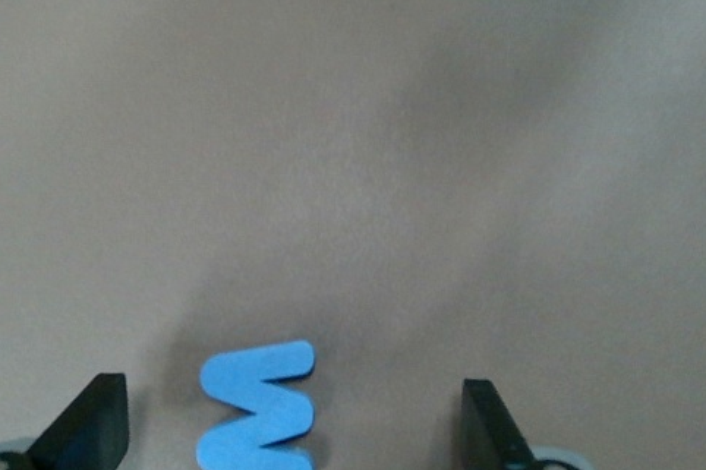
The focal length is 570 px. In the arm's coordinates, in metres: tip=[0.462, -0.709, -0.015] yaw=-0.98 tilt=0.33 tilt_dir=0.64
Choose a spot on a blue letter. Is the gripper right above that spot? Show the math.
Blue letter: pixel (233, 450)
Spot straight below the gripper: (295, 406)
Offset right in the picture ≈ -0.016 m
Offset up in the picture ≈ -0.009 m
Picture right, in the arm's axes = (cos(yaw), sin(yaw)) = (cos(-0.98), sin(-0.98)) = (0.557, -0.830)
Picture up, in the arm's axes = (-sin(yaw), cos(yaw)) = (0.830, 0.557)
Move = offset right × picture right + offset up × picture up = -0.016 × (0.557, -0.830) + (-0.009) × (0.830, 0.557) = (-0.016, 0.008) m
New position = tip + move = (0.462, -0.709) + (-0.016, 0.008) = (0.446, -0.701) m
Length of the move = √((-0.016)² + 0.008²) = 0.018 m
Lined up (within 0.02 m)? 0.018 < 0.02, so yes
